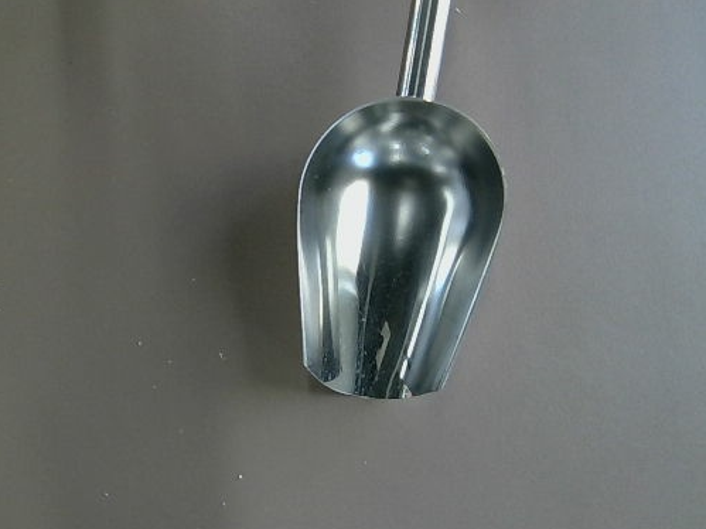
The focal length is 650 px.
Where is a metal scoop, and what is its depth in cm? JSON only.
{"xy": [402, 187], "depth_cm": 32.0}
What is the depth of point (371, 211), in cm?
32.3
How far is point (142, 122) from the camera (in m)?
0.35
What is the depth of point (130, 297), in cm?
34.5
